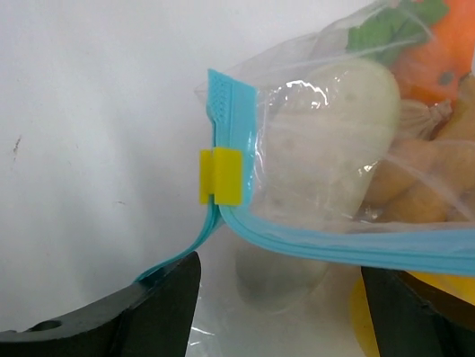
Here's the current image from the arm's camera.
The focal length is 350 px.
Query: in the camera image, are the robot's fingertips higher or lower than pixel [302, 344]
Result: The robot's fingertips are higher in the camera image.
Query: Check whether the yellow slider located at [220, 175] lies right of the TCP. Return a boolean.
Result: false
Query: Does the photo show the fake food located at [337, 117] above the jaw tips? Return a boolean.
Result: True.
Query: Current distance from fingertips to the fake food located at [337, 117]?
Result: That's about 8.5 centimeters.
